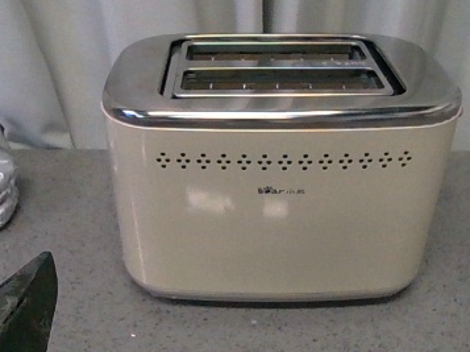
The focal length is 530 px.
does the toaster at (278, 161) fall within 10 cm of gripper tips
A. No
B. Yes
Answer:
A
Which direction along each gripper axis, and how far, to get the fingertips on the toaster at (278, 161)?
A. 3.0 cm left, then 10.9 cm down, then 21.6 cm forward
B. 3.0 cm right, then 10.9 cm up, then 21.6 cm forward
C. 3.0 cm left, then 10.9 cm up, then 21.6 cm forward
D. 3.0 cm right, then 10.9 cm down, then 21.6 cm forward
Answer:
D
